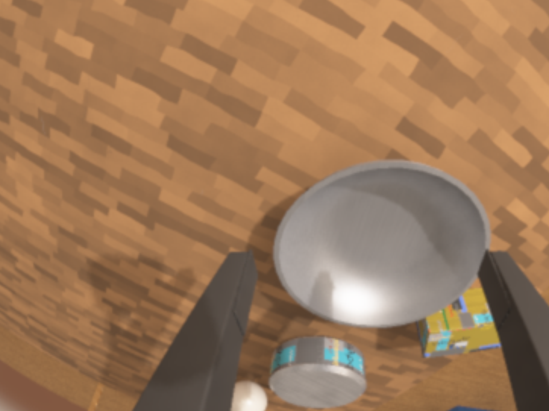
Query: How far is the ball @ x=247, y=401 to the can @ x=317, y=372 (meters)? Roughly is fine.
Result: 0.10 m
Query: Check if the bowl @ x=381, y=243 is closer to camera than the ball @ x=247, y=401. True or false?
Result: True
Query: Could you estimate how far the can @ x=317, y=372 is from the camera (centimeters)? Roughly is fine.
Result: 25 cm
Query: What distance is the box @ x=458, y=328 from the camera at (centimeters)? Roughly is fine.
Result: 20 cm
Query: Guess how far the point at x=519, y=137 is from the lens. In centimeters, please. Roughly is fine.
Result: 16 cm
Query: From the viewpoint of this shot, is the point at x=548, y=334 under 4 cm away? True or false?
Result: False
